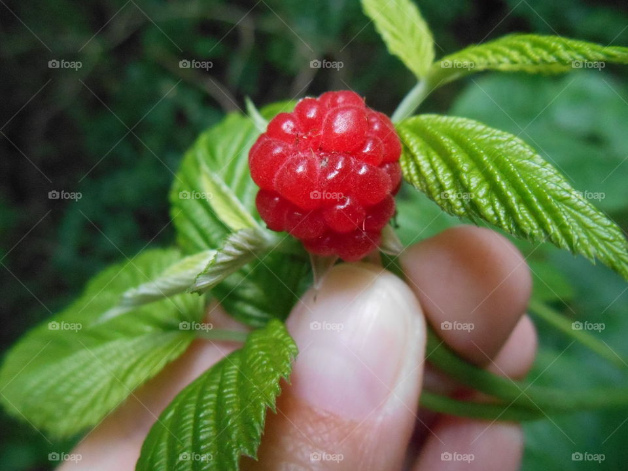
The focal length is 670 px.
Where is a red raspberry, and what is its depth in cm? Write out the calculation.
Pixel: (328, 174)
Edge pixels: (320, 96), (337, 254)
Span in pixels = sqrt((337 - 320)**2 + (254 - 96)**2) = 159 px
Physical span ~ 1.5 cm
Distance from the camera = focal length * physical span / span in pixels = 670 * 1.5 / 159 = 6.3 cm
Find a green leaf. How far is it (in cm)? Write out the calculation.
Pixel: (218, 223)
Edge pixels: (210, 129), (261, 325)
Span in pixels = sqrt((261 - 210)**2 + (325 - 129)**2) = 203 px
Physical span ~ 2.4 cm
Distance from the camera = focal length * physical span / span in pixels = 670 * 2.4 / 203 = 7.9 cm
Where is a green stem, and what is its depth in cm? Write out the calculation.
Pixel: (477, 408)
Edge pixels: (420, 400), (542, 417)
Span in pixels = sqrt((542 - 420)**2 + (417 - 400)**2) = 123 px
Physical span ~ 1.5 cm
Distance from the camera = focal length * physical span / span in pixels = 670 * 1.5 / 123 = 8.2 cm
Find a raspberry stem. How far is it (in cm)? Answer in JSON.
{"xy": [412, 101], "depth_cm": 7.1}
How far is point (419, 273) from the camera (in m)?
0.079
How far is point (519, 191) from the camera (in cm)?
6.1
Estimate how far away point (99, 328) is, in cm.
8.3
